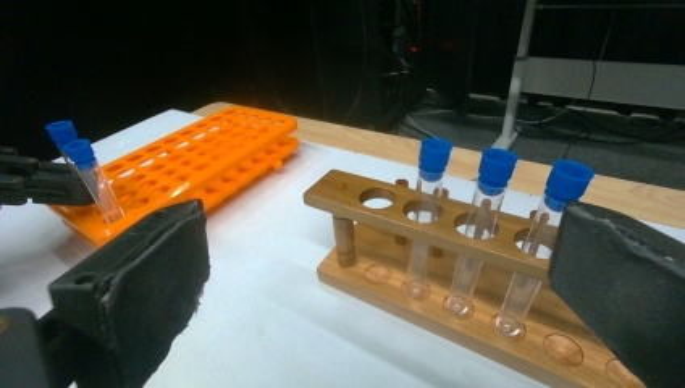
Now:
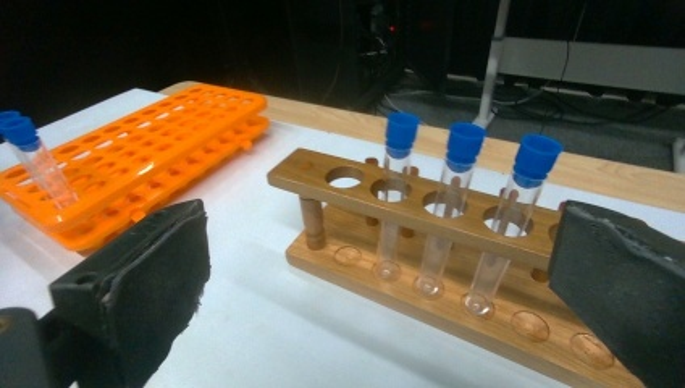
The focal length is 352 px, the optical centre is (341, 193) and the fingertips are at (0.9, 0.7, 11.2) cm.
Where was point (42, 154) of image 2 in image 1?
[95, 170]
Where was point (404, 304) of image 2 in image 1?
[434, 323]
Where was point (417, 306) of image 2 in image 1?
[447, 325]
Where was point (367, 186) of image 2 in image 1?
[399, 207]
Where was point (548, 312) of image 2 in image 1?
[580, 336]
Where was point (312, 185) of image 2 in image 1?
[346, 205]
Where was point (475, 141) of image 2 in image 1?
[508, 166]
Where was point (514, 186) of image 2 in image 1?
[545, 209]
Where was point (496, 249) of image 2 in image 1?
[527, 270]
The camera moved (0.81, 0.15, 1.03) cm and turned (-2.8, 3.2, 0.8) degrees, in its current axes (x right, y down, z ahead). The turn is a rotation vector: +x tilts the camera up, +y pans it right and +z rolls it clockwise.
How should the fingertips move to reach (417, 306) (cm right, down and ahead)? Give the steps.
Same point in image 1: (447, 325)
Lens distortion: small
Corrected for the turn = (447, 325) rotated by (2.8, -3.2, -0.8) degrees = (426, 303)
Disparity in x = 426 - 417 = 9 px, too small to triangulate
Estimated depth: about 21.7 cm
Right of the camera = (x - centre x) * depth / focal length = (417 - 341) * 21.7 / 352 = 4.7 cm
Down from the camera = (y - centre y) * depth / focal length = (306 - 193) * 21.7 / 352 = 7.0 cm
Offset = (right, down, depth) - fingertips = (4.7, 7.0, 21.7) - (0.9, 0.7, 11.2) = (3.8, 6.3, 10.5) cm
Between the fingers? no
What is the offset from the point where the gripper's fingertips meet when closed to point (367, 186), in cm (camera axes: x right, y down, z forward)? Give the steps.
Same point in image 1: (399, 207)
Lens distortion: small
Corrected for the turn = (399, 207) rotated by (2.8, -3.2, -0.8) degrees = (379, 189)
Disparity in x = 379 - 367 = 12 px
Pixels from centre = 379 - 341 = 38 px
Depth = (focal length * move right - pixels from centre * move ahead) / disparity = (352 * 0.81 - 38 * 1.03) / 12 = (285.12 - 39.14) / 12 = 245.98 / 12 = 20.5 cm
Right of the camera = (x - centre x) * depth / focal length = (367 - 341) * 20.5 / 352 = 1.5 cm
Down from the camera = (y - centre y) * depth / focal length = (186 - 193) * 20.5 / 352 = -0.4 cm
Offset = (right, down, depth) - fingertips = (1.5, -0.4, 20.5) - (0.9, 0.7, 11.2) = (0.6, -1.1, 9.3) cm
Between the fingers? no
